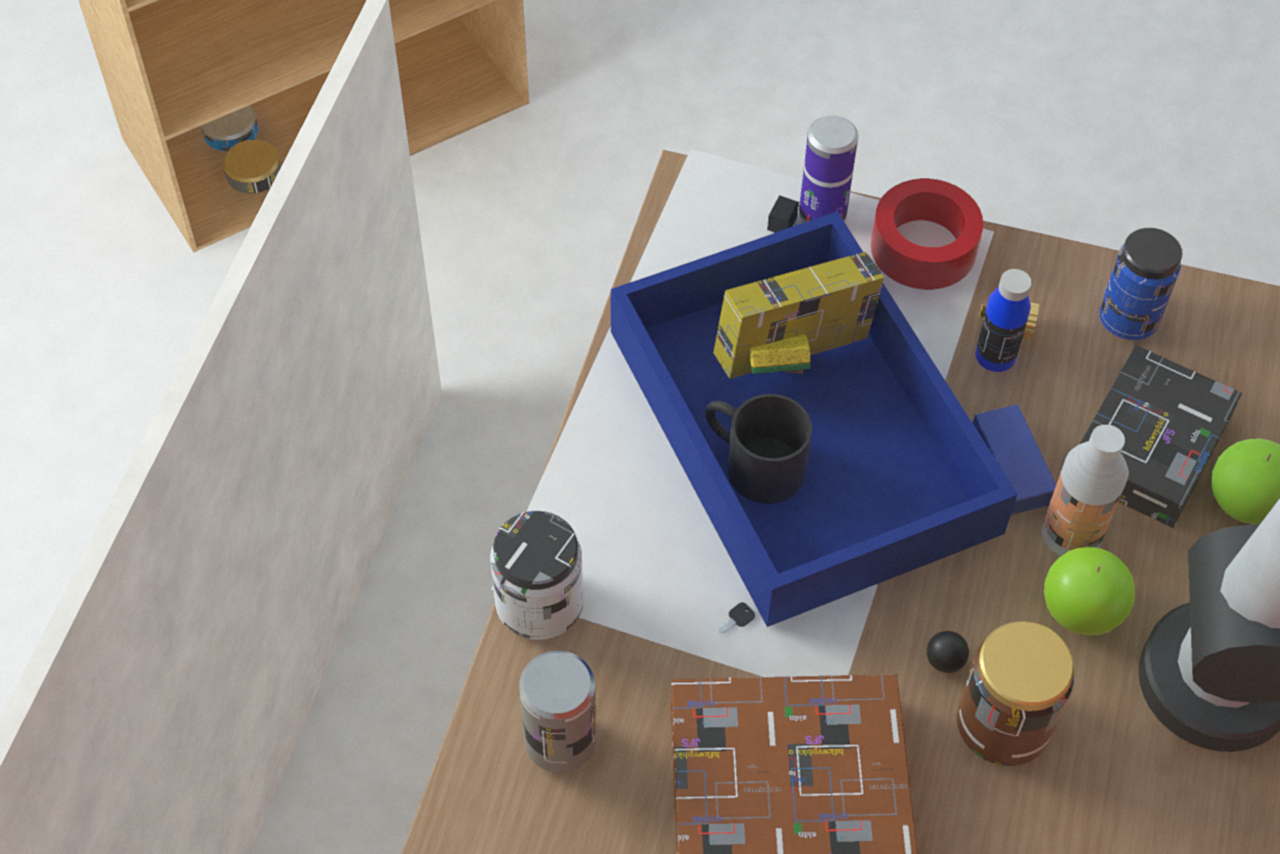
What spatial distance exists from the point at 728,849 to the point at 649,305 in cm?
60.0

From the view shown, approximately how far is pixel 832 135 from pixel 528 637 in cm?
61.7

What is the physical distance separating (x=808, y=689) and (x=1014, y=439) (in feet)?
1.20

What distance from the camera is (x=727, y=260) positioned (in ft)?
6.62

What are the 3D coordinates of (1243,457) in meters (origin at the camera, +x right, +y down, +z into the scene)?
(0.584, 0.030, 1.890)

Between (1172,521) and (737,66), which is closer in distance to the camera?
(1172,521)

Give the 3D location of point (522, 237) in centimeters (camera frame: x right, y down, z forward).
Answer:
(-17.6, -28.5, 293.4)

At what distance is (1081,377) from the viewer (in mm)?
2030

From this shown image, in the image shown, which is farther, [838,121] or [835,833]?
[838,121]

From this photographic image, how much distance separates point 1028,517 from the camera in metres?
1.94

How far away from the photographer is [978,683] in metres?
1.71

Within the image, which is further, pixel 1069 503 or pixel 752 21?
pixel 752 21

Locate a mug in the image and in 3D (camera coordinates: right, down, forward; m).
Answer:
(765,446), at (0.127, 0.020, 1.972)

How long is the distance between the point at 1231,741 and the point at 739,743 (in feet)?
1.48

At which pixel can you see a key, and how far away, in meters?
(738, 617), 1.869 meters

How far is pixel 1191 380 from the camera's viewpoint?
1.98m

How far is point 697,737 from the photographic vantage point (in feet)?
5.72

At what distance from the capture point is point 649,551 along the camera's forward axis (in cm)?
191.2

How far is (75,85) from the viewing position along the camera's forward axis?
3.10m
